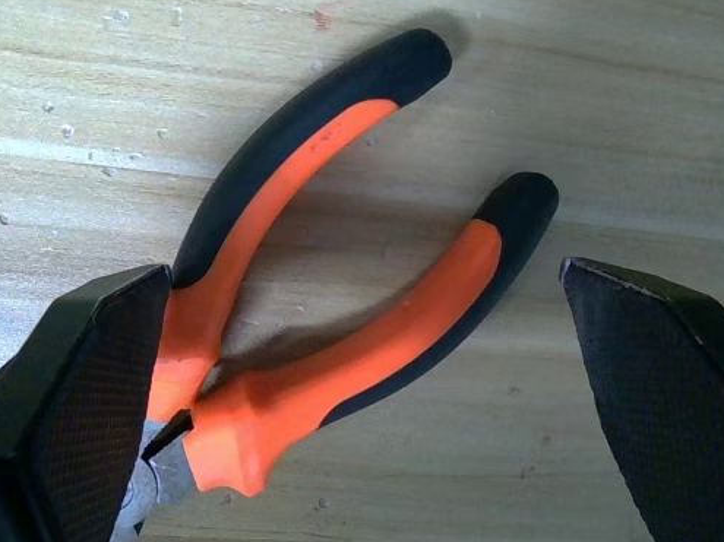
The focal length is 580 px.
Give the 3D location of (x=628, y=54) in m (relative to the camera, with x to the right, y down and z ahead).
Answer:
(0.058, -0.048, 0.128)

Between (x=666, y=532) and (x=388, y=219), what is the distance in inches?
2.81

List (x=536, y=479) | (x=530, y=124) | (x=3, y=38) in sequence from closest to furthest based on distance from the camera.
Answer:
(x=3, y=38)
(x=530, y=124)
(x=536, y=479)

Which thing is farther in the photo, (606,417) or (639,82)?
(639,82)

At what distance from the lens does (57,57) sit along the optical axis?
0.345ft

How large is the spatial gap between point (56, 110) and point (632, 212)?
0.127 m

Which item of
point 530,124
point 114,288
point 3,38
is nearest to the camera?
point 114,288

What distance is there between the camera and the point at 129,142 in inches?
4.35

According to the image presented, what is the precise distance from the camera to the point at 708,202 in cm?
14.0

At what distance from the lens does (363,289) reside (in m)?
0.125

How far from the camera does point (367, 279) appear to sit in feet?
0.410

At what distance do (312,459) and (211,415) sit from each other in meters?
0.034

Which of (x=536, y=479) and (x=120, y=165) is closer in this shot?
(x=120, y=165)

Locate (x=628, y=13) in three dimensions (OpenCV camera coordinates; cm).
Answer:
(5.8, -5.6, 12.6)

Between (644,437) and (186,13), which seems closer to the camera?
(644,437)

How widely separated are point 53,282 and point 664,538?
113mm

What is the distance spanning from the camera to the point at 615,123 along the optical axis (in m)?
0.131

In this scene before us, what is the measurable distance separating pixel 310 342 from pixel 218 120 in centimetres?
5.0

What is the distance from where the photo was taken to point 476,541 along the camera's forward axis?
0.149 metres

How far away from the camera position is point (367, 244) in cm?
12.3

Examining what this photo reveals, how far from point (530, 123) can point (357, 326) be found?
58mm

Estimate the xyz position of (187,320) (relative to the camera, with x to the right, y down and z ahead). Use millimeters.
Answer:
(-33, 9, 107)

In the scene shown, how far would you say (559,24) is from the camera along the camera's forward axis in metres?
0.124
